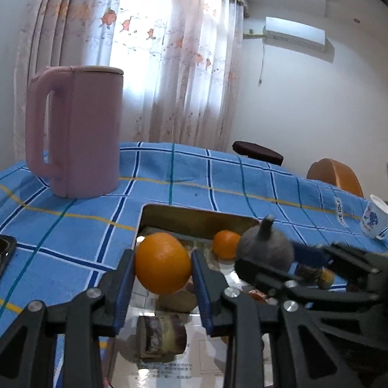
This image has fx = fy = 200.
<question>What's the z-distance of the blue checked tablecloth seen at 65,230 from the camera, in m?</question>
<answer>about 0.209m</answer>
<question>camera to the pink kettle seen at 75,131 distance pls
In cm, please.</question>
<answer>about 24.2cm</answer>
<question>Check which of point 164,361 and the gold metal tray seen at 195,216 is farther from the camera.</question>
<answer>the gold metal tray seen at 195,216</answer>
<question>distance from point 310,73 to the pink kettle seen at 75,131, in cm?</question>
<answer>about 274.8cm</answer>
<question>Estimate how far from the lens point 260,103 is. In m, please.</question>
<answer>about 2.308m</answer>
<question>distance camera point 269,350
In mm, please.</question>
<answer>about 132mm</answer>
